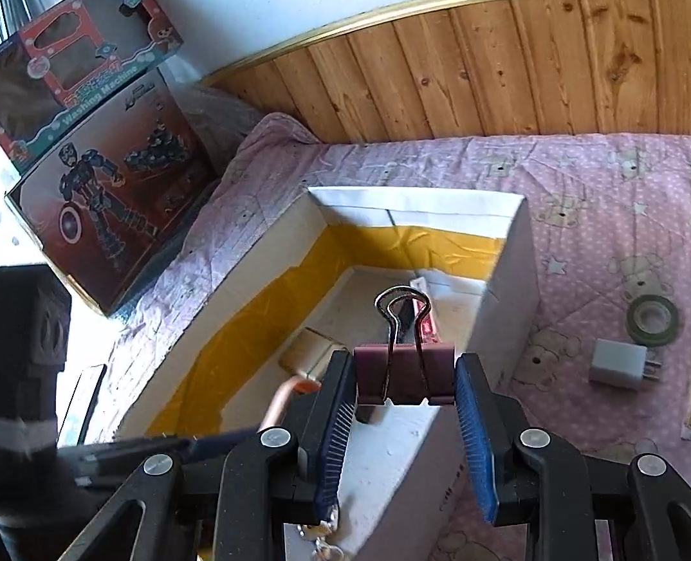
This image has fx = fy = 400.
Depth to point [297, 165], please. Round it.
about 75 centimeters
Tell me how far into the scene point [548, 91] sits, measured from the camera. Round it.
about 45 centimeters
What is the distance between the camera and point [534, 457]? Round it.
about 7 centimeters
Find the depth of point [179, 136]. Round it.
about 82 centimeters
Distance from camera: which is greater, point [507, 341] or point [223, 398]?
point [223, 398]
Let me check the distance from point [223, 398] to point [548, 91]. Round it.
about 55 centimeters
For this image, determine the depth of point [626, 312]. Round it.
about 28 centimeters
